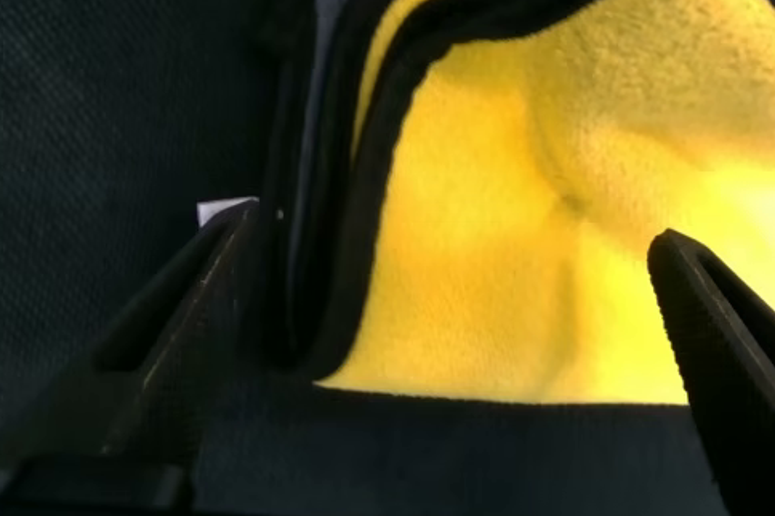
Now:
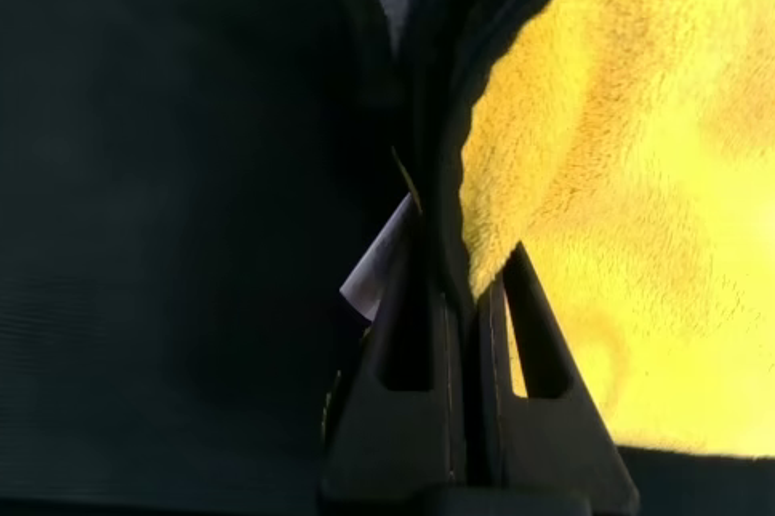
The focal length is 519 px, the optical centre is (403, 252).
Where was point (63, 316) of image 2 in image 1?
out of view
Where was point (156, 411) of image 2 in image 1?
out of view
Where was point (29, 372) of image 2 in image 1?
out of view
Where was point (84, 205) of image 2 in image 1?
out of view
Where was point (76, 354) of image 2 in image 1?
out of view
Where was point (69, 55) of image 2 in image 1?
out of view
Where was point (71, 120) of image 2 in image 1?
out of view
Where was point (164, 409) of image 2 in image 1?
out of view
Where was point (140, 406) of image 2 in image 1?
out of view
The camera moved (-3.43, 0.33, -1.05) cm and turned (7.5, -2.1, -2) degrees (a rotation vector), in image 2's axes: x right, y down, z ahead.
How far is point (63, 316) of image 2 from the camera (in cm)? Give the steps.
Match in image 1: out of view, so can't triangulate
Depth by eye ≈ 11.6 cm
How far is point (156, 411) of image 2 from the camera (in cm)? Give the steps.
Match in image 1: out of view, so can't triangulate
Depth by eye ≈ 12.2 cm
